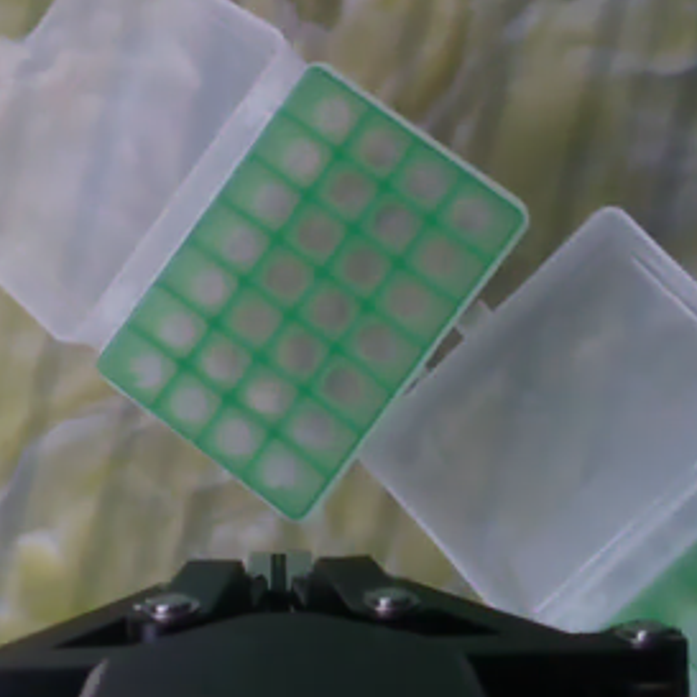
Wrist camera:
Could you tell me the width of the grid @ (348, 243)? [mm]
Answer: 83 mm.
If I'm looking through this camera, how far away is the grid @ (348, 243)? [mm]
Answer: 361 mm.
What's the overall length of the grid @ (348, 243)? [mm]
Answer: 120 mm.
